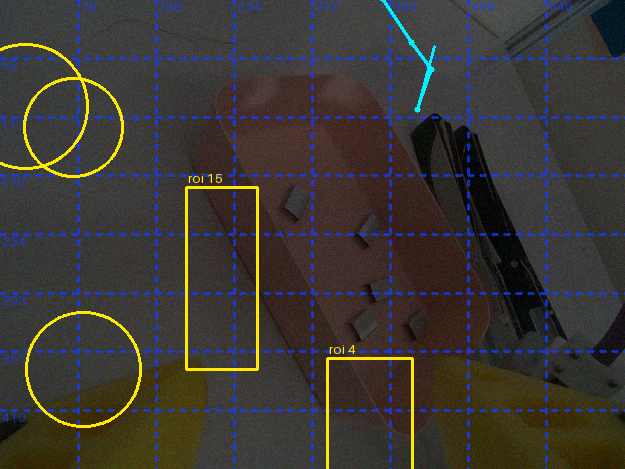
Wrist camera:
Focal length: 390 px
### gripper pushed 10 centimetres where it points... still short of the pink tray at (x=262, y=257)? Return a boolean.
false

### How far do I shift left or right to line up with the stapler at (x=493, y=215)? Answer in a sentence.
The side offset from the fingertips to the stapler at (x=493, y=215) works out to 16.4 centimetres right.

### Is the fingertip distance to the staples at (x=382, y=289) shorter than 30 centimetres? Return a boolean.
true

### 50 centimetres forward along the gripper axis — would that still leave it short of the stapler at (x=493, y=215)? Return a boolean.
false

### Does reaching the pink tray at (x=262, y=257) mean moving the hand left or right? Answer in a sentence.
The pink tray at (x=262, y=257) lies to the gripper's left.

